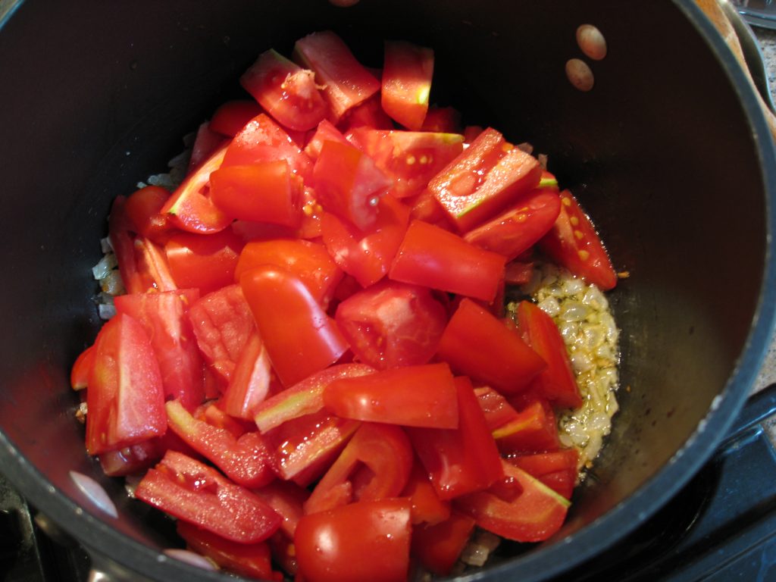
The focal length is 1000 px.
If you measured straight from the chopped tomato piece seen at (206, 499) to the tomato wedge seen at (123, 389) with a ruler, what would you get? About 4.6 cm, straight-line.
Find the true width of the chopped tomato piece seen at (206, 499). Best guess: 1.9 cm.
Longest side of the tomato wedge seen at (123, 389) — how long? Around 4.4 cm long.
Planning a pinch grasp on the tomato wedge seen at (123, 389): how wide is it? Close to 2.5 cm.
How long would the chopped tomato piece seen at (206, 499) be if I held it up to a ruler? Around 4.6 cm, longest side.
